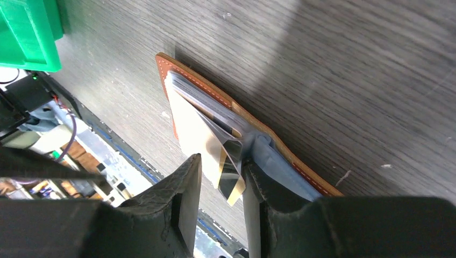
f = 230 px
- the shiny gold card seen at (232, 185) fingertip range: 2 centimetres
